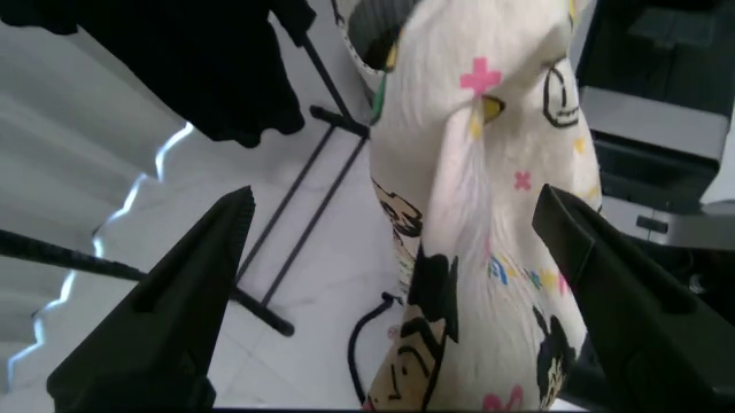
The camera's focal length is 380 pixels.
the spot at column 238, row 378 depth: 1.17 m
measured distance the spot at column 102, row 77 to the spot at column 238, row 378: 1.03 m
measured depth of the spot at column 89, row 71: 1.10 m
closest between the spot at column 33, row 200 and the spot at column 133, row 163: the spot at column 33, row 200
